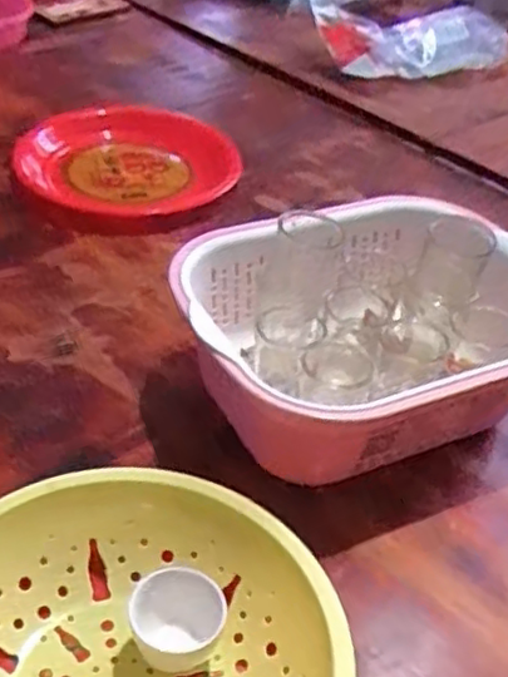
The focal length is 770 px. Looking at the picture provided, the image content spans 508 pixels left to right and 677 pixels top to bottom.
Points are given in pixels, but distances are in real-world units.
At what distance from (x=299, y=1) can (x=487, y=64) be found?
36.7cm

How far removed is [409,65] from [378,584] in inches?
36.03

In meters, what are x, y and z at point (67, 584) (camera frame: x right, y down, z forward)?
(-0.125, 0.164, 0.495)

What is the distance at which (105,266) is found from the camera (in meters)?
0.810

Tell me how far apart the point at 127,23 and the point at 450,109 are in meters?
0.592

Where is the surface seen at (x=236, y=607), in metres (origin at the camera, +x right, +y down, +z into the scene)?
(-0.011, 0.174, 0.486)

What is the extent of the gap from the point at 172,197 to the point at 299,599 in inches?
22.32

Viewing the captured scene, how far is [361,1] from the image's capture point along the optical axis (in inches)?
62.54

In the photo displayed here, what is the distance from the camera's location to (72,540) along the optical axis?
50.1cm

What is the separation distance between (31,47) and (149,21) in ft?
0.901

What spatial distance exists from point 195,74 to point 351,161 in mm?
374

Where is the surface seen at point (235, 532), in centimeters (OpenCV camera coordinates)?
(-1.2, 12.8, 49.7)

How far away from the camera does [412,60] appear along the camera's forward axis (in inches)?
48.12

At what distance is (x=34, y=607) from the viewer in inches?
18.93

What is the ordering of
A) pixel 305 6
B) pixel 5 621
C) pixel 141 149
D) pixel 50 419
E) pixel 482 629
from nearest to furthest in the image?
1. pixel 5 621
2. pixel 482 629
3. pixel 50 419
4. pixel 141 149
5. pixel 305 6

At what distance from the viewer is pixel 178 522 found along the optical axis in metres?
0.507

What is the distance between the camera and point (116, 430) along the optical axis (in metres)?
0.618

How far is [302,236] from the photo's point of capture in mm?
672

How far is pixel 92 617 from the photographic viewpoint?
1.593 feet

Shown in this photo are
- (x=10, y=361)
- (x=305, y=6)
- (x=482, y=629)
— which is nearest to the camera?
(x=482, y=629)

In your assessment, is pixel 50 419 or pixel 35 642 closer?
pixel 35 642

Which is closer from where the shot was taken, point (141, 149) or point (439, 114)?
point (141, 149)

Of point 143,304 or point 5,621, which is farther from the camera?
point 143,304
